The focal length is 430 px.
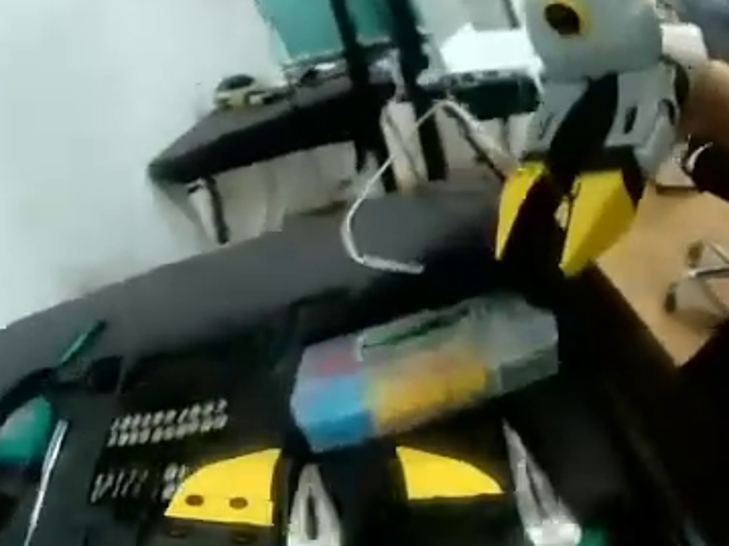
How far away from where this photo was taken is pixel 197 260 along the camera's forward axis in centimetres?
43.2

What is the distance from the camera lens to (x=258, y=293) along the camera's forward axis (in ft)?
1.104

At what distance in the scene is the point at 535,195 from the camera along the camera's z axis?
0.204m

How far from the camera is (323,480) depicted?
0.512 feet

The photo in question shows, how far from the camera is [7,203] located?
52.3 cm

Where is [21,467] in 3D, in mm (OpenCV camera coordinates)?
(-213, 125, 185)

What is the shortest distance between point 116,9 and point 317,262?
1.067 metres

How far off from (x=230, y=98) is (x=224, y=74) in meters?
0.207

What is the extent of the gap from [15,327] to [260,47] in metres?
1.949

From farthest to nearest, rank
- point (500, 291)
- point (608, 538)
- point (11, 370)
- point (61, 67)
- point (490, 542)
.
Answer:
1. point (61, 67)
2. point (11, 370)
3. point (500, 291)
4. point (608, 538)
5. point (490, 542)

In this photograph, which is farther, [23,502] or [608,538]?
[23,502]

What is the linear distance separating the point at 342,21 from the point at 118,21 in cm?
64.4

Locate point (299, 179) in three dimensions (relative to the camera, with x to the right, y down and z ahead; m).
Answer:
(-0.275, -0.398, 1.795)

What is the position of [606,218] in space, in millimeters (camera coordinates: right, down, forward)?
(104, -23, 163)

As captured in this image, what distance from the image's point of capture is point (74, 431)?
0.204m

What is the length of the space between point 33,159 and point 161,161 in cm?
50.3

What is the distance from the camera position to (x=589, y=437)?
13.7cm

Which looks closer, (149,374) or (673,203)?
(149,374)

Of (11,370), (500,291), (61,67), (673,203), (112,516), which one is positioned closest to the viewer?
(112,516)

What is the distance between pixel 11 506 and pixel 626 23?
0.435 meters

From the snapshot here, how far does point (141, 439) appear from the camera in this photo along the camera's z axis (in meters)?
0.192

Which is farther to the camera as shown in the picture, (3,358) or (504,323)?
(3,358)

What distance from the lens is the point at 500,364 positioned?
0.577ft
